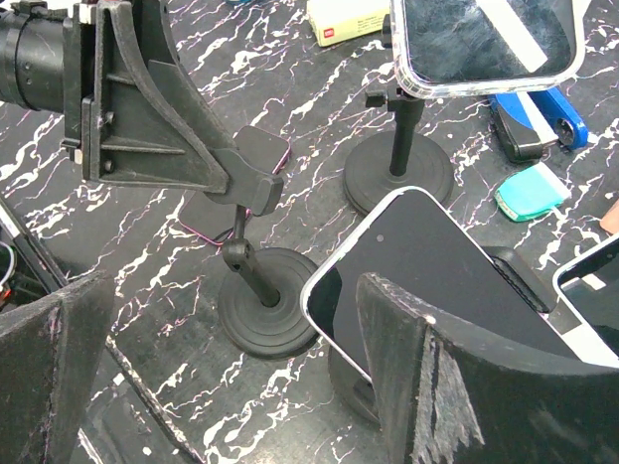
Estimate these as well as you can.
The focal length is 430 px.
Prompt: To touch the phone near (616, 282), would the camera have to travel farther than the blue stapler is from it?
Response: No

Prompt: Would you agree or disagree that, from the camera's view, the phone is not on the gripper's right?
Response: Disagree

Prompt: Would a student be correct in claiming the camera is closer to the phone than to the blue stapler?
Response: Yes

